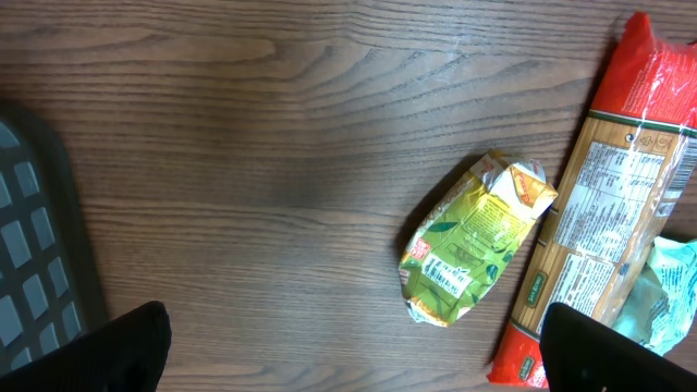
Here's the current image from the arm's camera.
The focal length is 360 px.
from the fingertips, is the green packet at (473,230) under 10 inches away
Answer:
yes
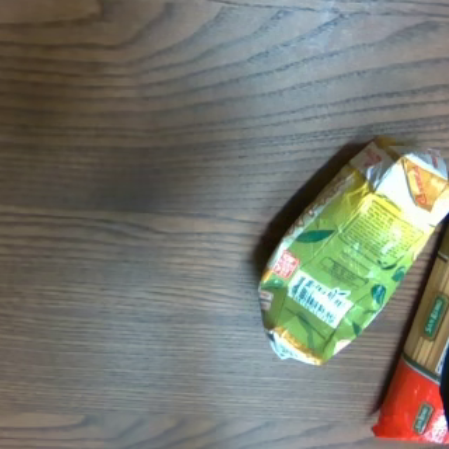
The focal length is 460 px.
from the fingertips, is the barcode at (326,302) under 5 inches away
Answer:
no
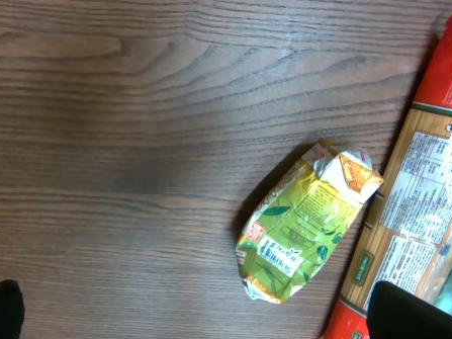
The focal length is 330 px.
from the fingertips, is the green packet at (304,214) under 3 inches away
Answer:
no
